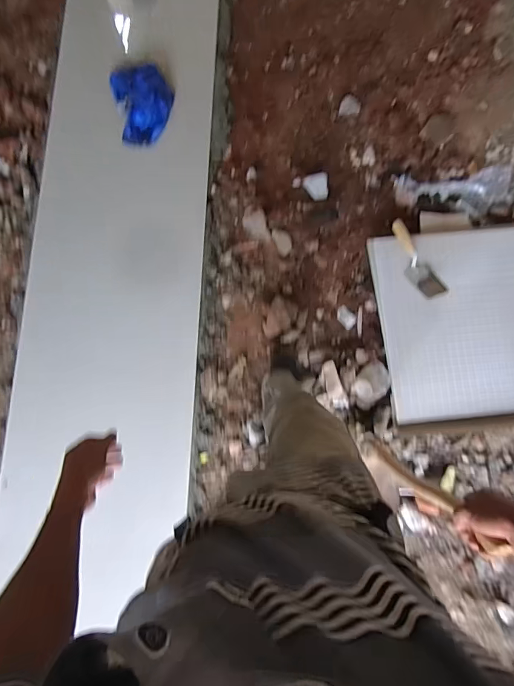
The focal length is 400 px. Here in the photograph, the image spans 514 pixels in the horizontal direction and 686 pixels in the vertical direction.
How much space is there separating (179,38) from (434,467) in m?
1.676

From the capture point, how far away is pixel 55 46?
147.3cm

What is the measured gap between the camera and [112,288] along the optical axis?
144.1 cm

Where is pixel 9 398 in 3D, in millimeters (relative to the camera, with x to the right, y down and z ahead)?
(-797, 178, 1302)

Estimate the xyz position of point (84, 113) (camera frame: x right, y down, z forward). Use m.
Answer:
(-0.578, -0.768, 1.351)

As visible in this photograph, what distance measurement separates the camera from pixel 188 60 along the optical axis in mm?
1424

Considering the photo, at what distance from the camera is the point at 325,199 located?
4.577 feet

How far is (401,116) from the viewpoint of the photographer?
1.446 metres

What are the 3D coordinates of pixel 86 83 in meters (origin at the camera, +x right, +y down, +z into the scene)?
(-0.569, -0.868, 1.351)

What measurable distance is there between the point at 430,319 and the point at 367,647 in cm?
115.4

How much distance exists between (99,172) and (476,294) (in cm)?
129.7

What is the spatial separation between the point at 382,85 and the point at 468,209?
1.783 feet

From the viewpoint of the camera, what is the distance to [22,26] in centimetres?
145.9

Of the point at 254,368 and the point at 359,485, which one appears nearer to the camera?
the point at 359,485

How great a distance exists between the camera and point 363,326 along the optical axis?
1331 millimetres

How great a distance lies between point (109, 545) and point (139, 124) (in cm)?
145.9

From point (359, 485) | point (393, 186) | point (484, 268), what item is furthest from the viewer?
point (393, 186)

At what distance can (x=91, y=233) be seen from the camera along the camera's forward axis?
1.376 meters

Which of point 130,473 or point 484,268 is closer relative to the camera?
point 484,268

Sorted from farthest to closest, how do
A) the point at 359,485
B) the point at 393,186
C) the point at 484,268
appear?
the point at 393,186 → the point at 484,268 → the point at 359,485

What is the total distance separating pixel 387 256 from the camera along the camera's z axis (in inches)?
49.94

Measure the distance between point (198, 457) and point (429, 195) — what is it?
1.189 metres
